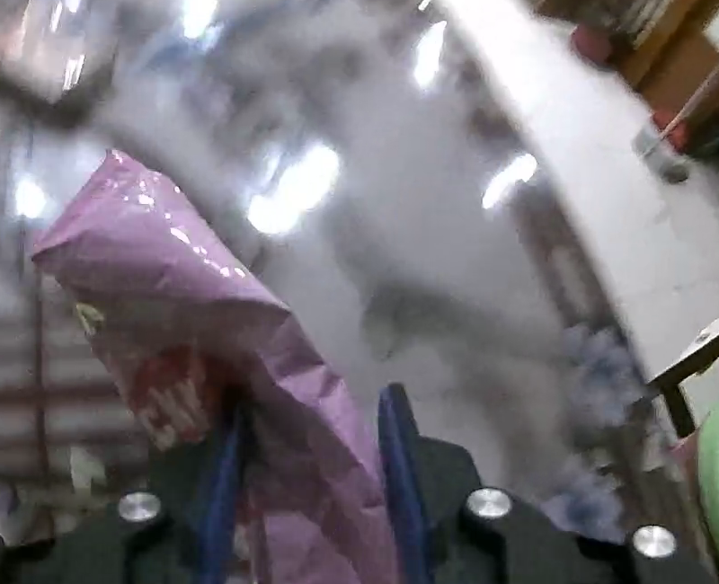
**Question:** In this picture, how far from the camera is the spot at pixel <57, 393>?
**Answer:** Approximately 211 mm.

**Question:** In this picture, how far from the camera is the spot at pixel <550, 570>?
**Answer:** Approximately 64 mm.

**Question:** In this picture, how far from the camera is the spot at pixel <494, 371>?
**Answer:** Approximately 287 mm.

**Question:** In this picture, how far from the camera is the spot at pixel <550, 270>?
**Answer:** Approximately 338 mm.

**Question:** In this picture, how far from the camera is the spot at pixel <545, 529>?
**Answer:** Approximately 73 mm.

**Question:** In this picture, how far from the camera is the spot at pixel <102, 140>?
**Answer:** Approximately 283 mm.

